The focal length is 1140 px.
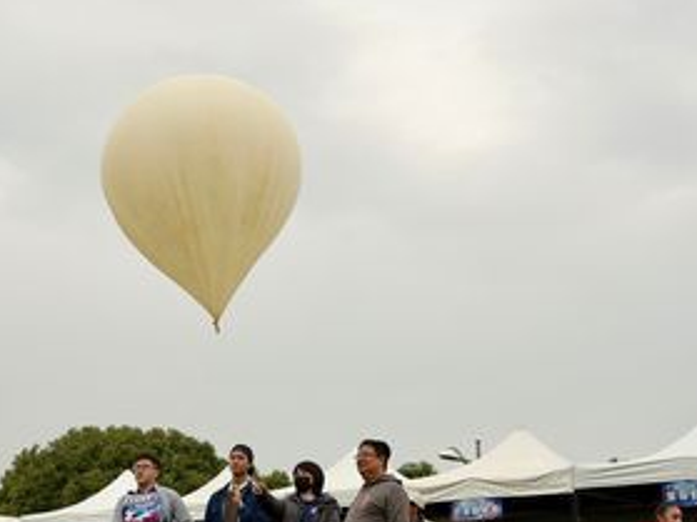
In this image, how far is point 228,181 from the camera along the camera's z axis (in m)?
11.0

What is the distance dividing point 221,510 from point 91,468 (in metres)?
44.2

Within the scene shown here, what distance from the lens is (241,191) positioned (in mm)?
11030

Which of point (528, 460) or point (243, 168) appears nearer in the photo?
point (243, 168)

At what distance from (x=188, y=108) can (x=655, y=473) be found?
26.9 ft

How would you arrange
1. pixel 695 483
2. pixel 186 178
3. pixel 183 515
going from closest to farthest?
pixel 183 515, pixel 186 178, pixel 695 483

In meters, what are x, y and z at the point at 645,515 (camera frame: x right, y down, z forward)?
(5.36, 4.61, 20.70)

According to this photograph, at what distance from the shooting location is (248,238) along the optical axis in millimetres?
11305

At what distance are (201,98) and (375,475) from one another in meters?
4.98

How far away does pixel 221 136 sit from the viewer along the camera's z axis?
1097 centimetres

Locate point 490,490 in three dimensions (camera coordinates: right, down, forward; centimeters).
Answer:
(209, 338, 1674)

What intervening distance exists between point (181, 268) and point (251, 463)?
3.56 metres

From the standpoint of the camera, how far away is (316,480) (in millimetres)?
8219

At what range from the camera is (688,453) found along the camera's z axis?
16036mm

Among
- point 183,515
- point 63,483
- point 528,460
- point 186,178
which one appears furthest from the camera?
point 63,483

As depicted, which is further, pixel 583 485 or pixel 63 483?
pixel 63 483

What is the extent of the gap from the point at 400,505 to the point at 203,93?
17.7 ft

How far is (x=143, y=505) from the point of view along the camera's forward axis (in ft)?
27.0

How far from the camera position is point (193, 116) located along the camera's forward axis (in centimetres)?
1103

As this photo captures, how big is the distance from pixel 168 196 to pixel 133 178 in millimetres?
450

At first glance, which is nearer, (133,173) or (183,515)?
(183,515)

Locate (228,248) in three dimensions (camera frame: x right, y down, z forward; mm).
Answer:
(-1179, -121, 11149)

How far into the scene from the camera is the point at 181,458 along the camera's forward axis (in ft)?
172
